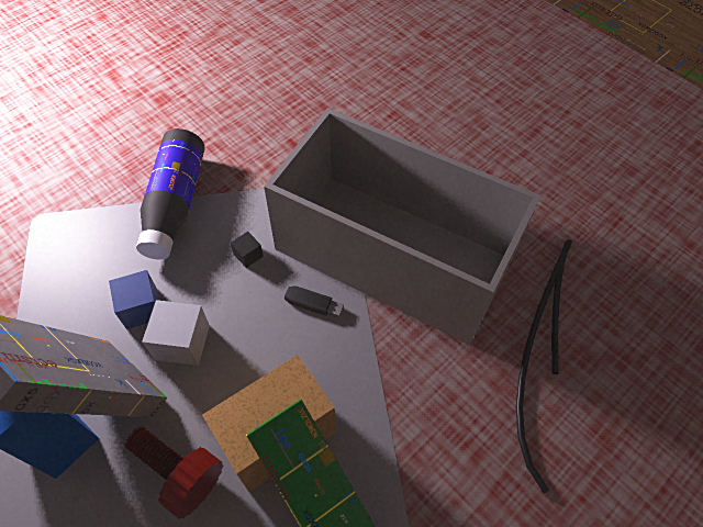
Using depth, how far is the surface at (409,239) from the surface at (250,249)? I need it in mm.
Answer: Approximately 151 mm.
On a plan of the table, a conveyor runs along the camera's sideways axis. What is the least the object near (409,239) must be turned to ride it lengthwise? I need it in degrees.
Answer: Approximately 29 deg.
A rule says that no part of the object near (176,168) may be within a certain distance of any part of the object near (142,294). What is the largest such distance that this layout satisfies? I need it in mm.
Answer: Approximately 27 mm.
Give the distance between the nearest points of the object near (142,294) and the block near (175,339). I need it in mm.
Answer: Approximately 4 mm.
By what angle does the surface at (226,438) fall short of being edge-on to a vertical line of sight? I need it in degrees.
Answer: Approximately 90 deg.
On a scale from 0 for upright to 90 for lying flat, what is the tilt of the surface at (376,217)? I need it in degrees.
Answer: Approximately 90 deg.
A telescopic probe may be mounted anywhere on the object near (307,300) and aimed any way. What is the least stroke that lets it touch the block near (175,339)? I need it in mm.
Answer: Approximately 70 mm.
